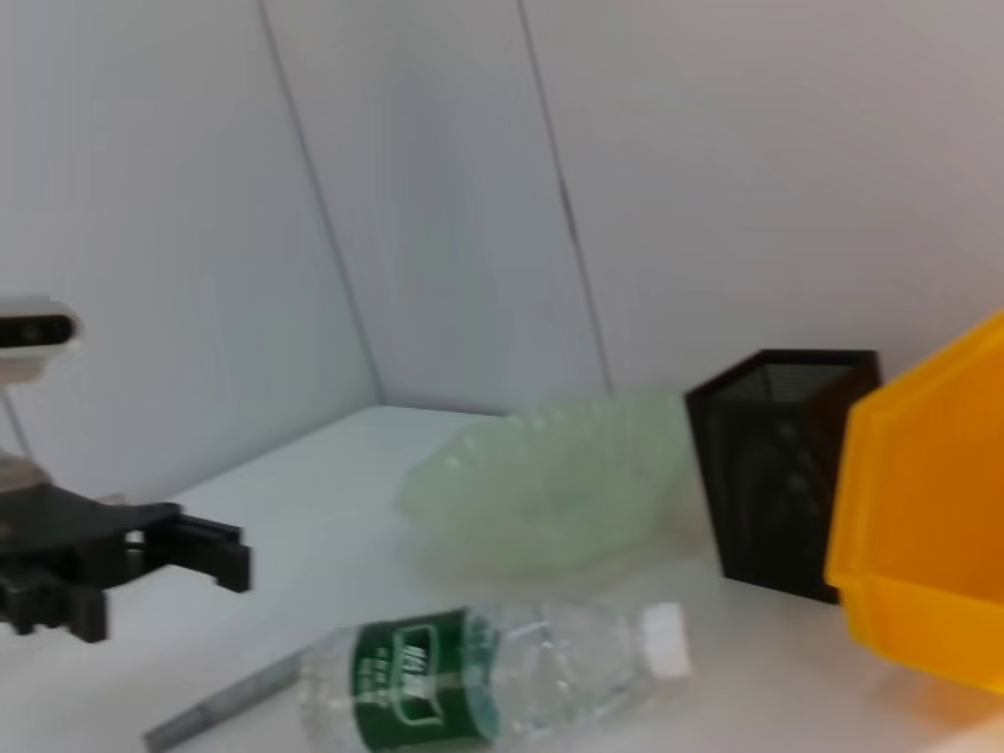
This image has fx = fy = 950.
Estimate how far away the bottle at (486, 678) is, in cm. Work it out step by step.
Physical span ≈ 17.5 cm
Edges: (301, 694), (689, 661)
Span in pixels = √((689 − 301)² + (694 − 661)²) = 389 px
Distance from the camera = focal length × physical span / span in pixels = 950 × 17.5 / 389 = 42.7 cm
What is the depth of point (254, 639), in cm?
60.5
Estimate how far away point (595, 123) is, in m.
0.698
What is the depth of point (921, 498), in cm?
40.4
